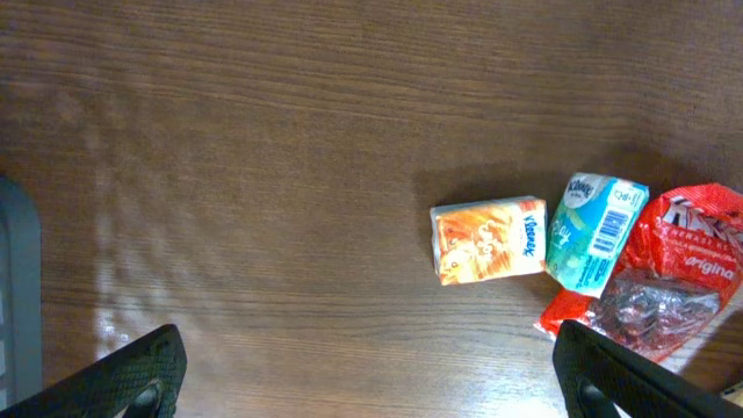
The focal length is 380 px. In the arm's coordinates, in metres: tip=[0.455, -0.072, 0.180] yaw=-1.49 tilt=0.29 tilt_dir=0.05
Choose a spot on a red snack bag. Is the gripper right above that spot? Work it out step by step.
Red snack bag: pixel (677, 274)
Going straight down, the gripper lands at: (369, 213)
Error right in the image ~ 0.212 m
Error up in the image ~ -0.033 m
Image right, in the arm's axes = (cos(yaw), sin(yaw)) = (cos(-1.49), sin(-1.49)) = (0.081, -0.997)
Image up, in the arm's axes = (-sin(yaw), cos(yaw)) = (0.997, 0.081)
Move = error right * image right + error up * image up = 0.212 * (0.081, -0.997) + (-0.033) * (0.997, 0.081) = (-0.016, -0.214) m
Target = tip + move = (0.455, -0.072) + (-0.016, -0.214) = (0.439, -0.286) m
Distance to move = sqrt((-0.016)**2 + (-0.214)**2) = 0.215 m
Lined up (within 0.02 m)? 0.215 >= 0.02, so no
